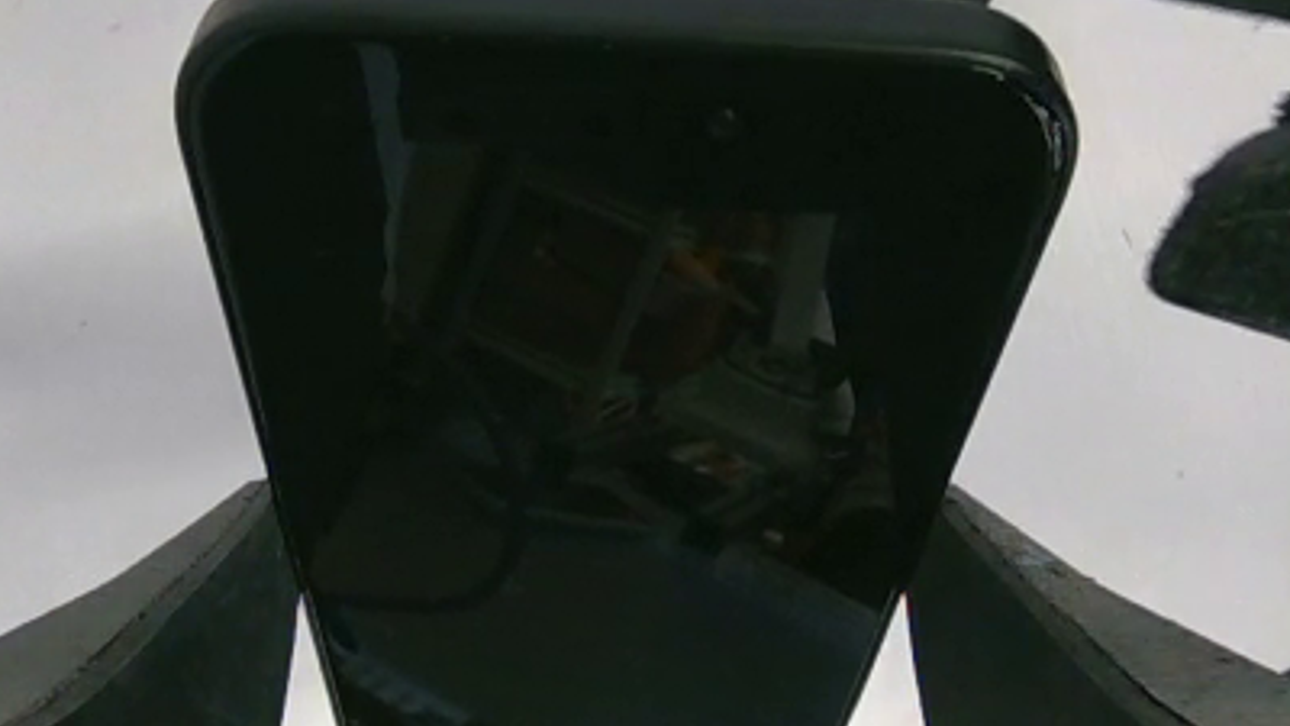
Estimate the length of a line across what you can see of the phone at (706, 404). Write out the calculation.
Physical span ≈ 6.8 cm
Edges: (248, 382), (972, 418)
Apparent span = √((972 - 248)² + (418 - 382)²) = 725 px
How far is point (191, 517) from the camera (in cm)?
31.9
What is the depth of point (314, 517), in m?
0.13
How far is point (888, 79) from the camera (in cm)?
9.2
